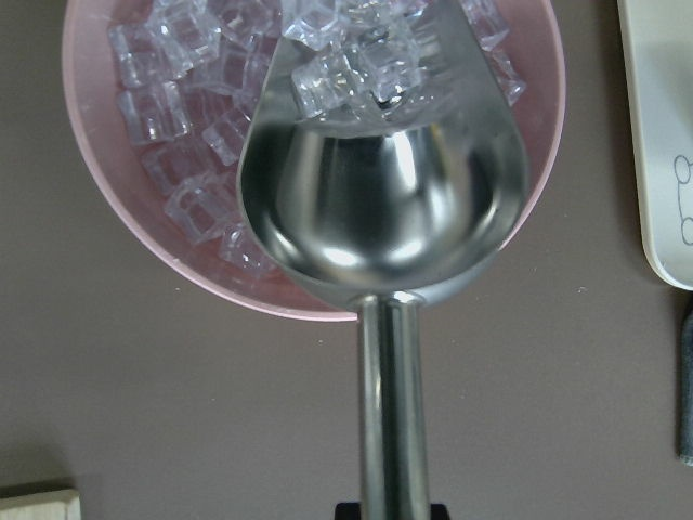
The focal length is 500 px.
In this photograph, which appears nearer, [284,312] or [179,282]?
[284,312]

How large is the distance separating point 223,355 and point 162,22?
0.548 feet

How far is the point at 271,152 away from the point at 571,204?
24.7cm

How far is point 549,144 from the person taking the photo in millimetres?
214

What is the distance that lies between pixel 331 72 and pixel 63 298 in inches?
8.08

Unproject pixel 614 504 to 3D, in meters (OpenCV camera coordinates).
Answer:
(0.167, 0.154, 0.313)

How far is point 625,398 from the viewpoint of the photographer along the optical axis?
31.7 cm

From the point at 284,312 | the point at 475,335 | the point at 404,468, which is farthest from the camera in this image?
the point at 475,335

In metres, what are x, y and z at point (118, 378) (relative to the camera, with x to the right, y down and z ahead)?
(-0.122, 0.064, 0.265)

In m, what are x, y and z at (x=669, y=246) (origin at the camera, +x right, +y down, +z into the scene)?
(0.208, -0.008, 0.324)

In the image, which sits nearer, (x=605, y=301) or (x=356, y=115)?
(x=356, y=115)

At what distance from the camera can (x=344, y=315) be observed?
201 millimetres

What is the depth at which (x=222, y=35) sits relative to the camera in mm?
223

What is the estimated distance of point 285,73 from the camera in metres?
0.140

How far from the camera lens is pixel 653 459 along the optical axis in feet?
1.046

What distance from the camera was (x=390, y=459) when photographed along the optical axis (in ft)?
0.317

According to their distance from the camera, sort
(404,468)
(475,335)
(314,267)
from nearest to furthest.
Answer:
1. (404,468)
2. (314,267)
3. (475,335)

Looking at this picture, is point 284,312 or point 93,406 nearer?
point 284,312

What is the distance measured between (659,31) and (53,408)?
431 millimetres

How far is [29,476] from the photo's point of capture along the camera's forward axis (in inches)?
10.07

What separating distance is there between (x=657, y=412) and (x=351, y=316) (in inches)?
9.12

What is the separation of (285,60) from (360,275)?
2.75 inches

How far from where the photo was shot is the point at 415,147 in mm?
118
